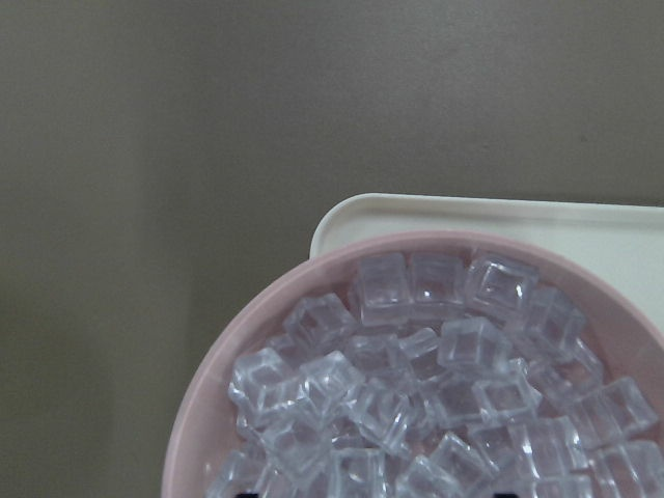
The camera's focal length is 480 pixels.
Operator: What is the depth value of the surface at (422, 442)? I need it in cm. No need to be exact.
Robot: About 21 cm.
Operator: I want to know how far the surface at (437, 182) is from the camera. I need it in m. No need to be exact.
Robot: About 0.28 m.
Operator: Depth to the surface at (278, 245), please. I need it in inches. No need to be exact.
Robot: About 11 in.
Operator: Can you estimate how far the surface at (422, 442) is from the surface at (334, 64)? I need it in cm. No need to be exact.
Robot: About 21 cm.
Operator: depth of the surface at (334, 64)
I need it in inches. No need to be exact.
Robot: About 11 in.
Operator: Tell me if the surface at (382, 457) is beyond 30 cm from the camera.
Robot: No.
